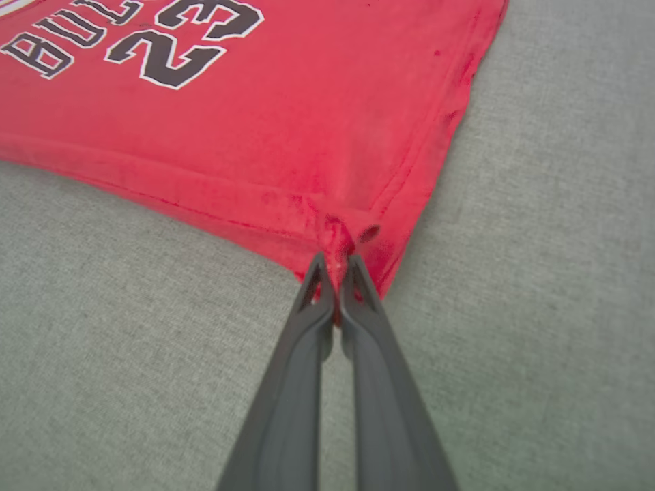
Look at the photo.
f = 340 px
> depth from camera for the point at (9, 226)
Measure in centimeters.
About 18.0 cm.
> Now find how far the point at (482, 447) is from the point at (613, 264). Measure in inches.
About 3.6 in.
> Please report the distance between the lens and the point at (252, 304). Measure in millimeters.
About 144 mm.
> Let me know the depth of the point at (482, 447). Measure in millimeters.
About 116 mm.
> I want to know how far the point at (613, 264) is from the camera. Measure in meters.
About 0.132 m.
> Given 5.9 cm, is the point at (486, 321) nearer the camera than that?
No.
